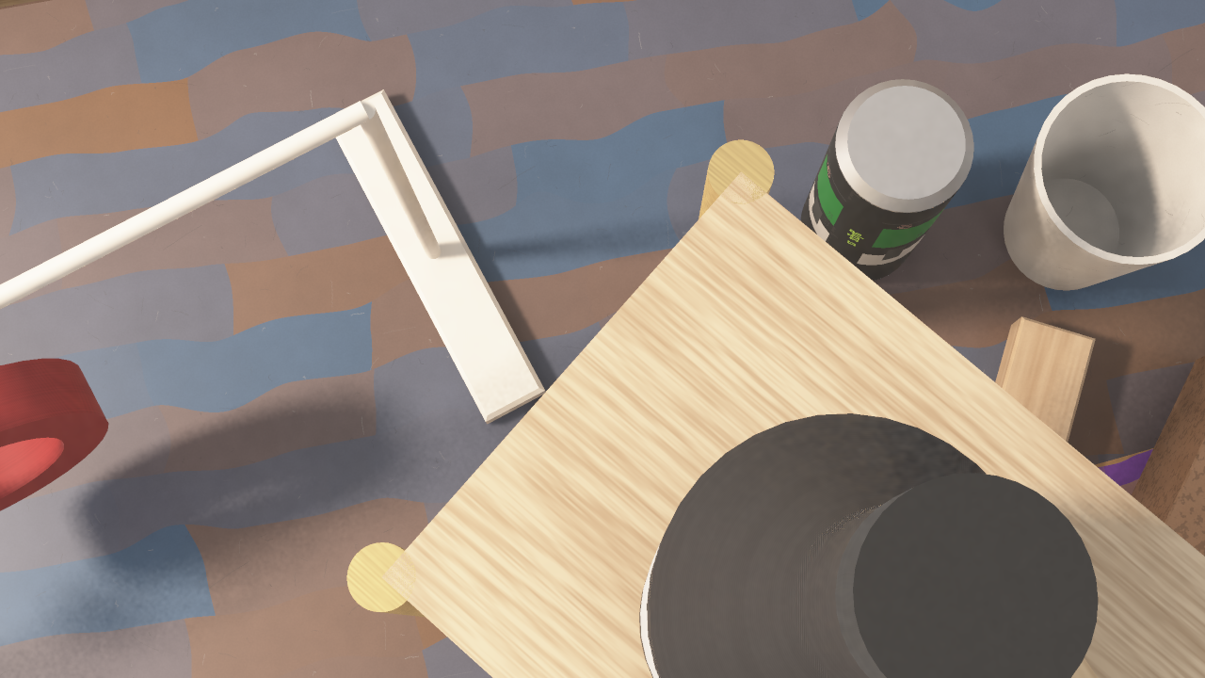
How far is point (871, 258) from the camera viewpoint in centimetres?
70.4

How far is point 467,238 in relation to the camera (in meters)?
0.762

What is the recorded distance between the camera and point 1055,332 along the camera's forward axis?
2.386 feet

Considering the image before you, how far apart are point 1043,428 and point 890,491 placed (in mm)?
248

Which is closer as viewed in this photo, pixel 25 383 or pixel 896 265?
pixel 25 383

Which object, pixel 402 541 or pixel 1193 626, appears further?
pixel 402 541

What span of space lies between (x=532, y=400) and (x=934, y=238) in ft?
0.653

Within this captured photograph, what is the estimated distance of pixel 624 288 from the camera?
75.7cm

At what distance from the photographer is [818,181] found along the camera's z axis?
687 mm

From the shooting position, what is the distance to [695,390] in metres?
0.511

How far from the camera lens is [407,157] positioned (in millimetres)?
756

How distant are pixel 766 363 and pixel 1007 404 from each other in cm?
7.5

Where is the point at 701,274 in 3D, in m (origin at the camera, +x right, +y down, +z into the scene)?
(0.031, -0.020, 0.518)

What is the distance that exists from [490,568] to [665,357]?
0.276 feet

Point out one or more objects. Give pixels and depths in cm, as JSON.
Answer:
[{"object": "can", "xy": [889, 173], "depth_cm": 62.6}]

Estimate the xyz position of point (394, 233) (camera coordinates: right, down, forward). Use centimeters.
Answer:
(-9.4, -4.8, 75.0)

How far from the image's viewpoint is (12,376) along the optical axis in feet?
1.978

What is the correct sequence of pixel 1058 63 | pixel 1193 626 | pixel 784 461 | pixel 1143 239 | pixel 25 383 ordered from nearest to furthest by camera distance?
pixel 784 461 < pixel 1193 626 < pixel 25 383 < pixel 1143 239 < pixel 1058 63
